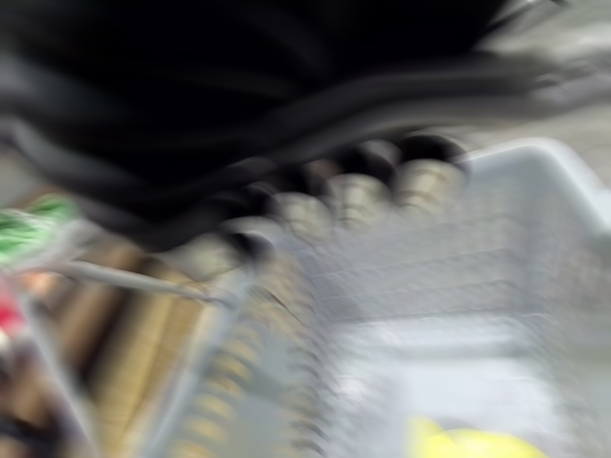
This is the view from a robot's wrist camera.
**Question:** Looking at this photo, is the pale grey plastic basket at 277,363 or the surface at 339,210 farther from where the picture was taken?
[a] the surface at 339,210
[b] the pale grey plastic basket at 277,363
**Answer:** b

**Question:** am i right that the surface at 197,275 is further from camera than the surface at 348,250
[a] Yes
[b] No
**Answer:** b

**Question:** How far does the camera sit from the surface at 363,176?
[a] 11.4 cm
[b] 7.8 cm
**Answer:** b

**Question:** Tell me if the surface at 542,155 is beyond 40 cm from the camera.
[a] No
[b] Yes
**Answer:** a

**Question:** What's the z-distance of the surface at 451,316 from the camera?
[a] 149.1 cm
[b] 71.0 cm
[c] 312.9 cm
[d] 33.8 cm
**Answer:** d

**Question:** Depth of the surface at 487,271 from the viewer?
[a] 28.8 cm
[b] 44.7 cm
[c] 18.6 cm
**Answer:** a

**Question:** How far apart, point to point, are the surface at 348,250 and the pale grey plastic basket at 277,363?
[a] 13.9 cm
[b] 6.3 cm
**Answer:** a

